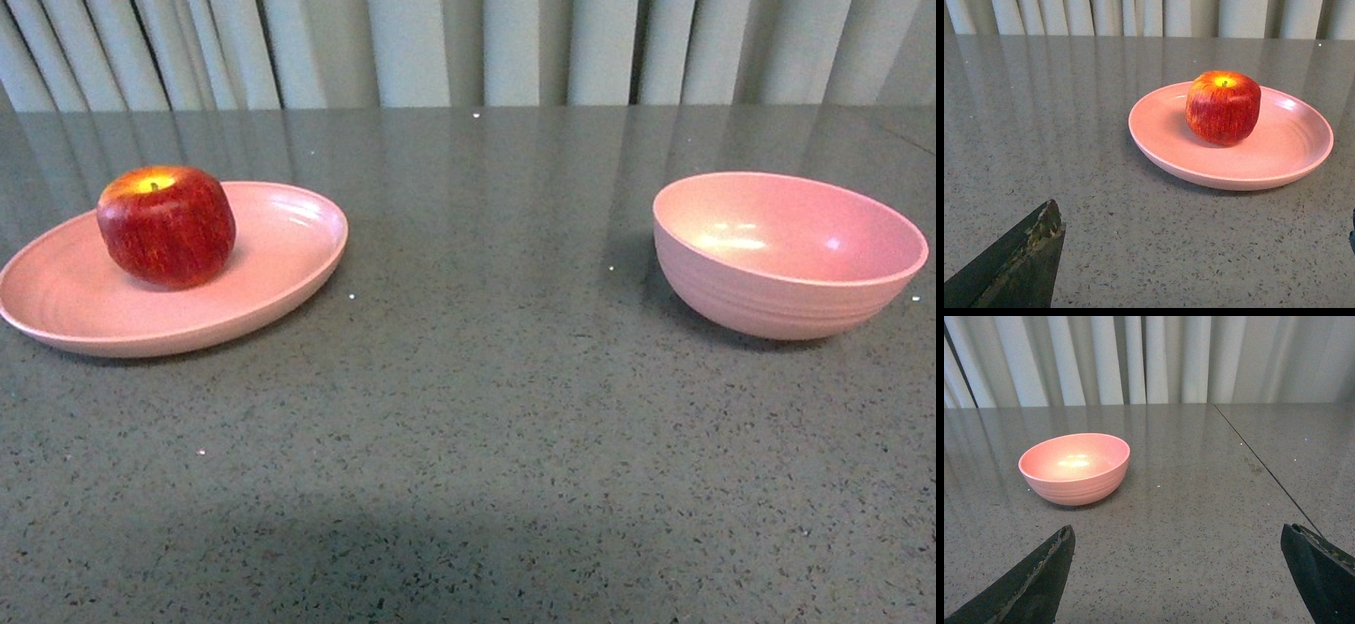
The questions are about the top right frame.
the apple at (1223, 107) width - 6.7 cm
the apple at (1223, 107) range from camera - 30.7 cm
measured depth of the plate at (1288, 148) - 34.1 cm
